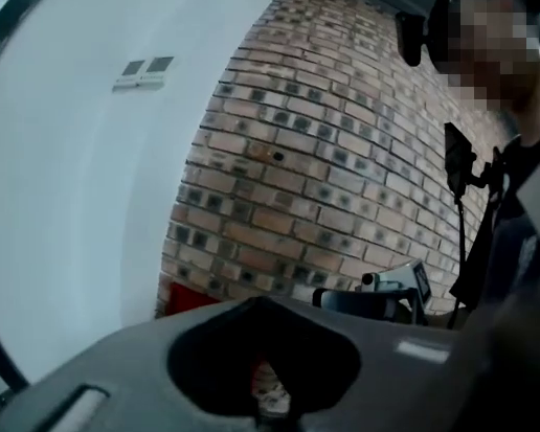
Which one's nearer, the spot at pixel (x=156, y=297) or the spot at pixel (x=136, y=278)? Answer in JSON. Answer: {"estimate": "spot at pixel (x=136, y=278)"}
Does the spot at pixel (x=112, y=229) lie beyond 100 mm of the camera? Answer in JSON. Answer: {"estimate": true}
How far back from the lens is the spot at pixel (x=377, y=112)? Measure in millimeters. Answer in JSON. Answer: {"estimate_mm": 437}
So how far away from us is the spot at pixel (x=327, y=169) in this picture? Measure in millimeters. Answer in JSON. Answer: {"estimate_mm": 442}
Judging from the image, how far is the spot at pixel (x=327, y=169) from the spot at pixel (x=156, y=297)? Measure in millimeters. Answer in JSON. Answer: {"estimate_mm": 713}
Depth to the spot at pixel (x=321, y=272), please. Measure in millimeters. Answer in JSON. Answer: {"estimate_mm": 450}
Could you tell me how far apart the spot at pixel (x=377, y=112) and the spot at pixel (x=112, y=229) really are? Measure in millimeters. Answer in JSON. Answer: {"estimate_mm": 856}
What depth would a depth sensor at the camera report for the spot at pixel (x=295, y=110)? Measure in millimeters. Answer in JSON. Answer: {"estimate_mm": 434}
